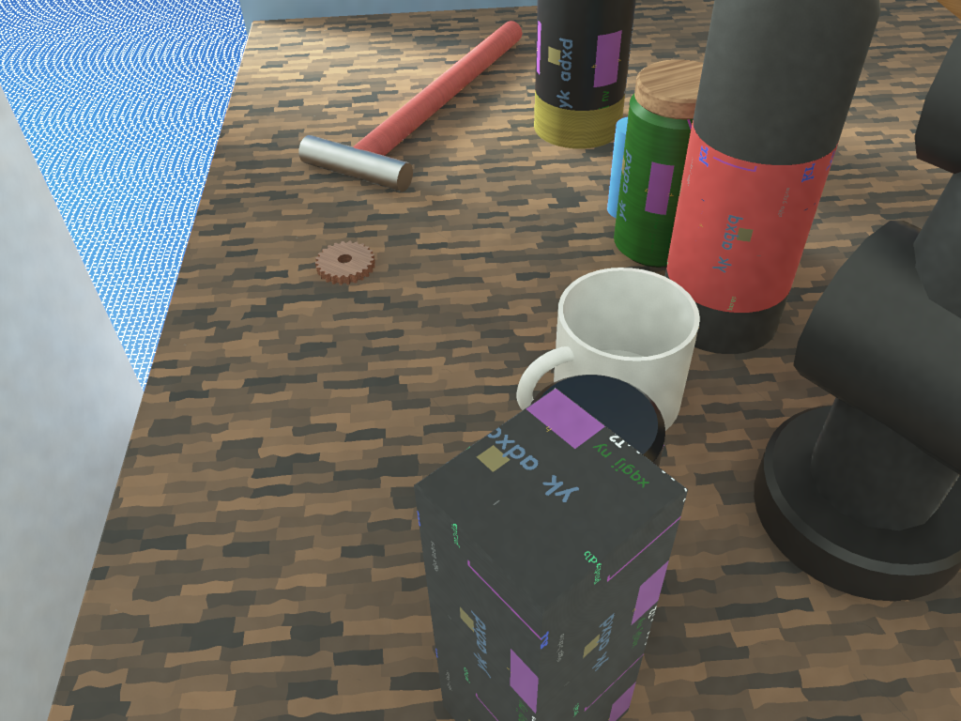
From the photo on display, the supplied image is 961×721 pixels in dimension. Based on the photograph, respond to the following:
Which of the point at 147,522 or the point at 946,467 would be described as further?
the point at 147,522

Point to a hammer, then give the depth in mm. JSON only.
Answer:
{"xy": [405, 120], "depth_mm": 788}

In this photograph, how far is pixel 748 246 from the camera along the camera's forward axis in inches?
20.24

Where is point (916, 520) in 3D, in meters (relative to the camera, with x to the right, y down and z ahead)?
(0.233, 0.086, 0.431)

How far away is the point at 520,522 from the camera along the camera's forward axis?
263mm

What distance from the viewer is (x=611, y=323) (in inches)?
22.17

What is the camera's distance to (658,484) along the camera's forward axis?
27.2cm

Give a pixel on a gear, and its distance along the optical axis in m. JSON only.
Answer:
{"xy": [343, 270], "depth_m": 0.646}

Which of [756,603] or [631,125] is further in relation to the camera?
[631,125]

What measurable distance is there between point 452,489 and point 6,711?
3.236ft

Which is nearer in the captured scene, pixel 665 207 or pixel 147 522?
pixel 147 522

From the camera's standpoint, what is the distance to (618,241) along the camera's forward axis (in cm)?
65.7

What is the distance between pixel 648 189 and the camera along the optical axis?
0.601 m

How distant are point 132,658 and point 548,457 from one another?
0.285 meters

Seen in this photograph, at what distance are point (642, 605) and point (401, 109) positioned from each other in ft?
2.003

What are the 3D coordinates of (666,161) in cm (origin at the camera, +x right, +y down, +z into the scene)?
(13.4, -14.3, 57.9)

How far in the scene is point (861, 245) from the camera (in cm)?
37.7

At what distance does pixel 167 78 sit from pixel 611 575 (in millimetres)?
2667

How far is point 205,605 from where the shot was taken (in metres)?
0.450
